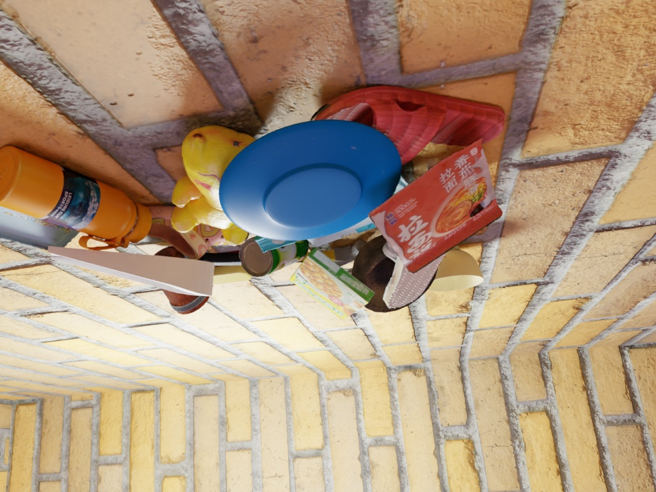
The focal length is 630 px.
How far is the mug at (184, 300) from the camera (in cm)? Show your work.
Endpoints: (159, 250), (195, 311)
Real size: about 13.2 cm
Size in pixels = sqrt((195 - 159)^2 + (311 - 250)^2) = 71 px
Distance from the camera = focal length * real size / size in pixels = 630 * 13.2 / 71 = 117.1 cm
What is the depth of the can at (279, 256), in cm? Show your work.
Endpoints: (239, 251), (306, 256)
Real size: about 11.2 cm
Size in pixels = sqrt((306 - 239)^2 + (256 - 251)^2) = 67 px
Distance from the camera = focal length * real size / size in pixels = 630 * 11.2 / 67 = 105.3 cm
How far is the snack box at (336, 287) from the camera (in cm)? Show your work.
Endpoints: (302, 261), (363, 307)
Real size: about 13.9 cm
Size in pixels = sqrt((363 - 302)^2 + (307 - 261)^2) = 76 px
Distance from the camera = focal length * real size / size in pixels = 630 * 13.9 / 76 = 115.2 cm
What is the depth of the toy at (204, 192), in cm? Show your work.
Endpoints: (234, 130), (226, 241)
Real size: about 14.5 cm
Size in pixels = sqrt((234 - 226)^2 + (241 - 130)^2) = 111 px
Distance from the camera = focal length * real size / size in pixels = 630 * 14.5 / 111 = 82.3 cm
